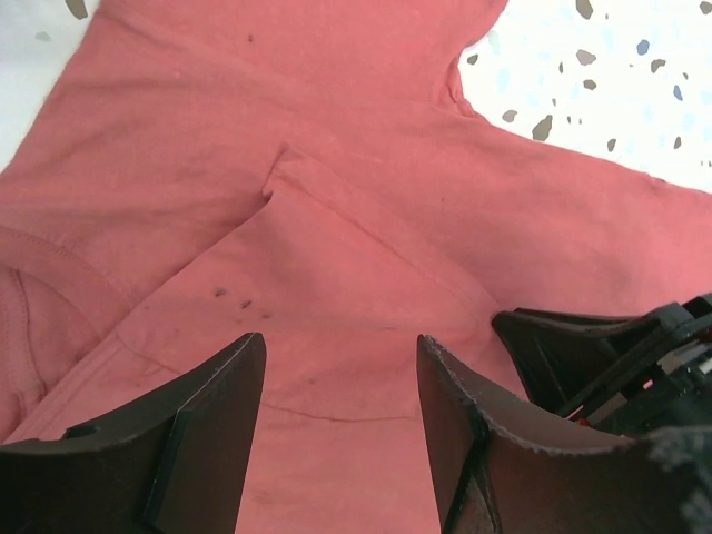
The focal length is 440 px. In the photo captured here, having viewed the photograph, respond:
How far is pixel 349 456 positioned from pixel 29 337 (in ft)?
0.651

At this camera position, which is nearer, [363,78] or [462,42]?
[363,78]

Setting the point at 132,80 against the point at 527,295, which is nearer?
the point at 132,80

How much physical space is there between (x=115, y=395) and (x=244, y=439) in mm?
155

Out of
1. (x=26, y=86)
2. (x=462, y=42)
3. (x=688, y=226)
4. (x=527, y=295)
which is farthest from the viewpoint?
(x=688, y=226)

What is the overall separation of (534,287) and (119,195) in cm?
28.8

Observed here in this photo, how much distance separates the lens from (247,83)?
0.245 meters

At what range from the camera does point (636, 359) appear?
0.211m

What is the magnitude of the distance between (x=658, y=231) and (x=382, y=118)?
277 mm

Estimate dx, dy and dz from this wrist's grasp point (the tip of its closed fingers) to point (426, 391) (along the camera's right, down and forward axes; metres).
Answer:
(0.026, 0.010, -0.023)

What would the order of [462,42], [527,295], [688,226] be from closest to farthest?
[462,42], [527,295], [688,226]

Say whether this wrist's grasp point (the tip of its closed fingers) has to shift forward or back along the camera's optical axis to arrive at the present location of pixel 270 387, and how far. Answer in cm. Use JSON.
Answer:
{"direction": "forward", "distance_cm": 11.7}

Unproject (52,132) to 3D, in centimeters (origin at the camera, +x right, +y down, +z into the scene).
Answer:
(-15.4, -6.8, 21.2)

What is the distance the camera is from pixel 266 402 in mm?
265

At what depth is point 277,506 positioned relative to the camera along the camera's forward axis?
0.902 ft

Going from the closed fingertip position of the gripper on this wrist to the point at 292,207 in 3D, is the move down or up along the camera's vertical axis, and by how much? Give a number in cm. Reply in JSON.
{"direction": "up", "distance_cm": 6.2}

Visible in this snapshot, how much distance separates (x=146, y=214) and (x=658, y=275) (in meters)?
0.415

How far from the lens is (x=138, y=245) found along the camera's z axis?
0.232 m

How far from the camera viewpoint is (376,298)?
0.286 metres

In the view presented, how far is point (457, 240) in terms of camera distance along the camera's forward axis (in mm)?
305

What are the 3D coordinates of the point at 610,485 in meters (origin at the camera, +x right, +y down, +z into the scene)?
(0.024, 0.021, 0.042)

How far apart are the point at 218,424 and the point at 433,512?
27.8 cm

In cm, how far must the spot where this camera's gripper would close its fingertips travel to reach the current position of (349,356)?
13.8

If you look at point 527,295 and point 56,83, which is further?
point 527,295

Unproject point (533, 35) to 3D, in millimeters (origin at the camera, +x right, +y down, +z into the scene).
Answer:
(125, -173, 315)

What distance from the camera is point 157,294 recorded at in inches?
9.36

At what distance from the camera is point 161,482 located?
70mm
